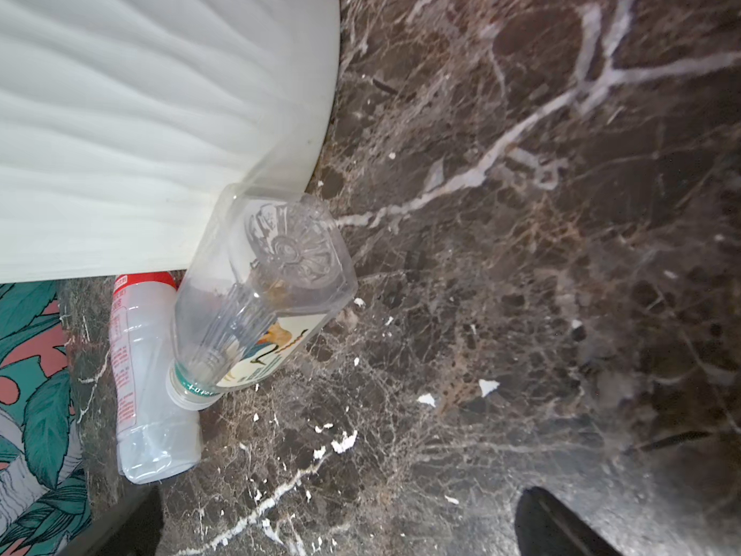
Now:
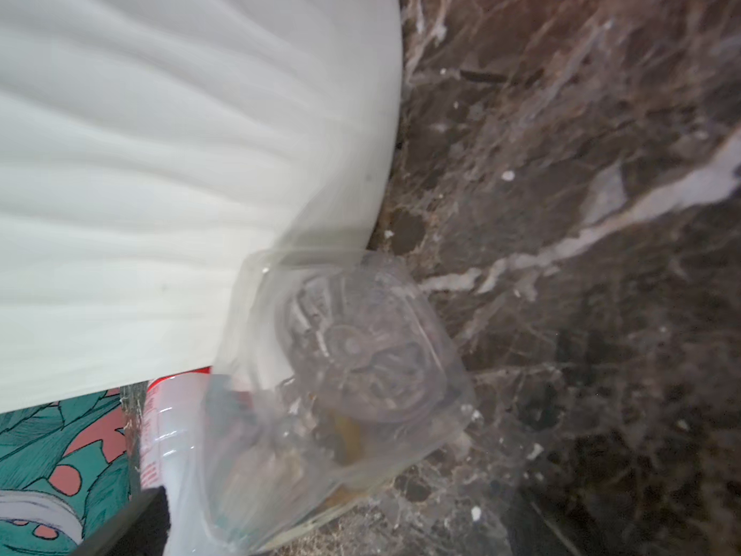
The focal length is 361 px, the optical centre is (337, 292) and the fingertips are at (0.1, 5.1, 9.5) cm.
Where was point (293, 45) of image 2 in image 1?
[263, 48]
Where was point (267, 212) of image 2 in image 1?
[239, 158]
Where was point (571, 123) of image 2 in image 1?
[424, 130]
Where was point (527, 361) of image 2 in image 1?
[390, 269]
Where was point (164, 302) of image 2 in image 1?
[166, 210]
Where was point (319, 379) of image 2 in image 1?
[268, 264]
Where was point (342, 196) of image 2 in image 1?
[290, 153]
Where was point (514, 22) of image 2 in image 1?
[405, 57]
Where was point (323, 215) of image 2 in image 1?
[275, 165]
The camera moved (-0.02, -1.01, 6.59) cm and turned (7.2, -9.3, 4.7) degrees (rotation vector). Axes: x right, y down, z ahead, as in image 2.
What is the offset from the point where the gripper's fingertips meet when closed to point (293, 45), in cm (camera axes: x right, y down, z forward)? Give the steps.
In image 1: (263, 48)
Lens distortion: small, but non-square pixels can throw off triangulation
Depth ≈ 9.7 cm
Right of the camera ≈ -1.2 cm
Down from the camera ≈ -6.2 cm
Offset = (right, down, depth) - fingertips = (-1.2, -6.2, 9.7) - (0.1, 5.1, 9.5) = (-1.3, -11.3, 0.2) cm
Between the fingers? no
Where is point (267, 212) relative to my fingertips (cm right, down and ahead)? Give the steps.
In image 1: (239, 158)
Lens distortion: small
Without the rotation = (239, 158) rotated by (-7.2, 9.3, -4.7) degrees = (294, 216)
Shift in x = 294 - 267 = 27 px
Pixels from centre = 294 - 337 = -43 px
Depth = (focal length · move right - pixels from centre · move ahead) / shift = (361 · (-0.02) - (-43) · 6.59) / 27 = (-7.22 - (-283.37)) / 27 = 276.15 / 27 = 10.2 cm
Right of the camera ≈ -2.0 cm
Down from the camera ≈ -2.1 cm
Offset = (right, down, depth) - fingertips = (-2.0, -2.1, 10.2) - (0.1, 5.1, 9.5) = (-2.1, -7.2, 0.7) cm
Between the fingers? no
